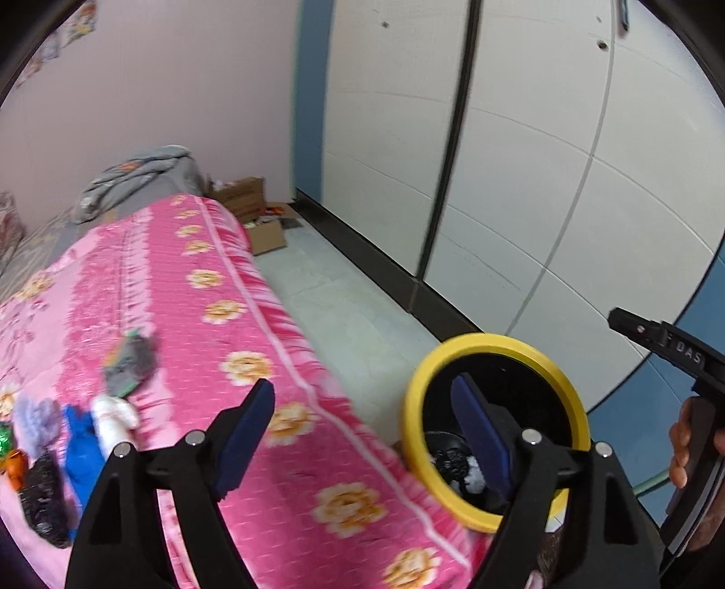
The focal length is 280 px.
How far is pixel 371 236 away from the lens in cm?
118.1

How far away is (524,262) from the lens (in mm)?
640

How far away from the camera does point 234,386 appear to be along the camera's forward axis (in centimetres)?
23.8

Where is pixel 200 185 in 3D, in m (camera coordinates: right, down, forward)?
(-0.802, -0.607, 1.108)

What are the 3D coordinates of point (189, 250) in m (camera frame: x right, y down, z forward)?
(-0.287, -0.096, 0.391)

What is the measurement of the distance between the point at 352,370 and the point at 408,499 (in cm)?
77.1

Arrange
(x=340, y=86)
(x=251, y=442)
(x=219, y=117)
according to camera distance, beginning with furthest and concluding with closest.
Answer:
(x=219, y=117) → (x=340, y=86) → (x=251, y=442)

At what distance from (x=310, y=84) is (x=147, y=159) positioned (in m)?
0.874

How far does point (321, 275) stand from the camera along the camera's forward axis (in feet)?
4.301

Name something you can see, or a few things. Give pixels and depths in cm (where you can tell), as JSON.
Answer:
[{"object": "grey blanket", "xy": [132, 176]}, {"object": "pink floral bedspread", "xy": [190, 281], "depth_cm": 33.9}]

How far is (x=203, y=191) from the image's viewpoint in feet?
3.925

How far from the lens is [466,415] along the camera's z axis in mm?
93

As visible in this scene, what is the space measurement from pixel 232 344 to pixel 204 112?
4.840 feet

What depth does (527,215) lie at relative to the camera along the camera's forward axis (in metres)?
0.583

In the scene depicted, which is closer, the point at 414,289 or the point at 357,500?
the point at 357,500

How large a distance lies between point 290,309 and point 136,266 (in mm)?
791

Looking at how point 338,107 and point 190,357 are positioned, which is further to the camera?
point 338,107

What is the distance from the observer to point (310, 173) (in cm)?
141.5
